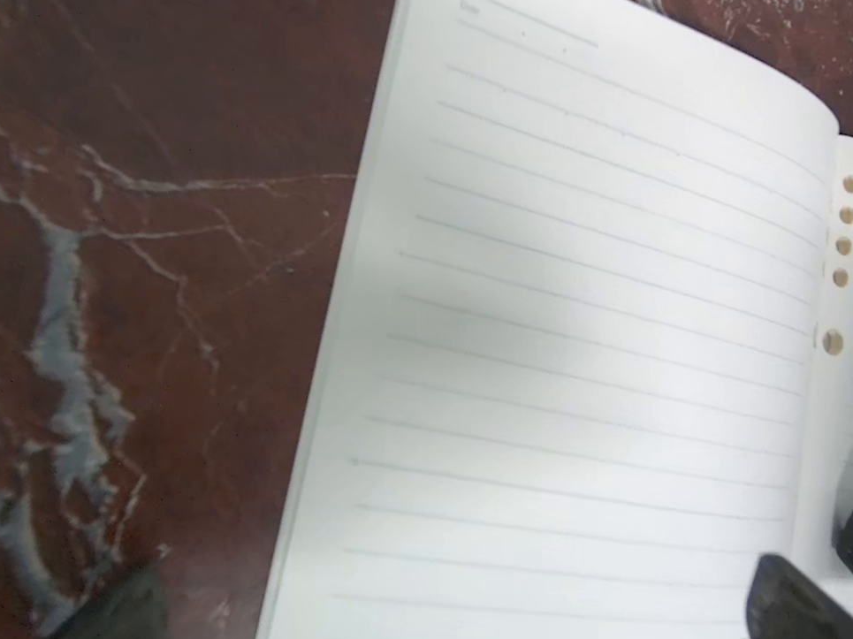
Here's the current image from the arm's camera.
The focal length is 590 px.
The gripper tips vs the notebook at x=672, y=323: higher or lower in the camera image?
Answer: Lower
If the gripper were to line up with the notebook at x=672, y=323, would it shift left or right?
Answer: Right
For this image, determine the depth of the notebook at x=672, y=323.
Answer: 16.0 cm
